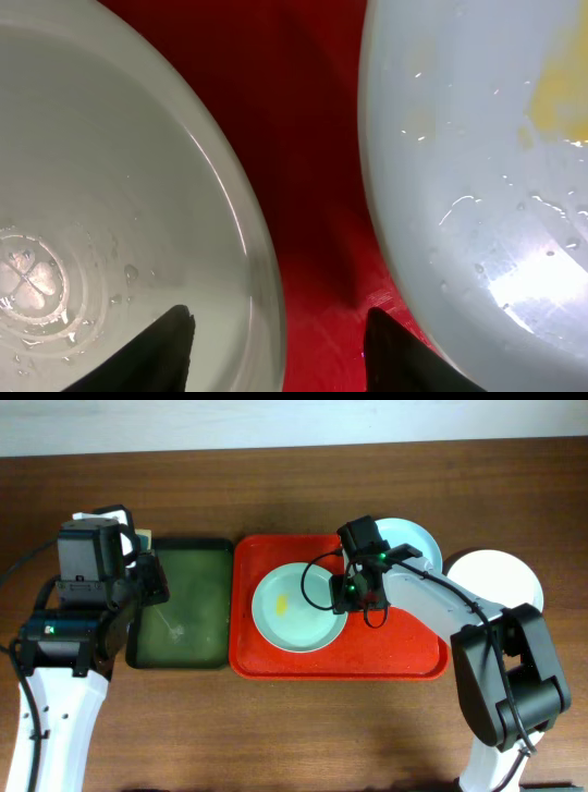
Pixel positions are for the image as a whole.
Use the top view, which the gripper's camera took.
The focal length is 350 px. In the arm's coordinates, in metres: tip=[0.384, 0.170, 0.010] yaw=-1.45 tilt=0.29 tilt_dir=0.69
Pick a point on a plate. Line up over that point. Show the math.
Plate: pixel (95, 219)
Going straight down, the gripper lands at: (281, 301)
Error right in the picture ≈ -0.060 m
Error up in the picture ≈ 0.023 m
Picture right, in the arm's axes = (cos(yaw), sin(yaw)) = (cos(-1.45), sin(-1.45)) = (0.121, -0.993)
Picture up, in the arm's axes = (-sin(yaw), cos(yaw)) = (0.993, 0.121)
Move = error right · picture right + error up · picture up = -0.060 · (0.121, -0.993) + 0.023 · (0.993, 0.121) = (0.016, 0.062) m
Goal = tip + move = (0.384, 0.170) + (0.016, 0.062) = (0.400, 0.232) m
Distance to move = √(0.016² + 0.062²) = 0.064 m
Already lined up (within 0.02 m)? 0.064 ≥ 0.02, so no
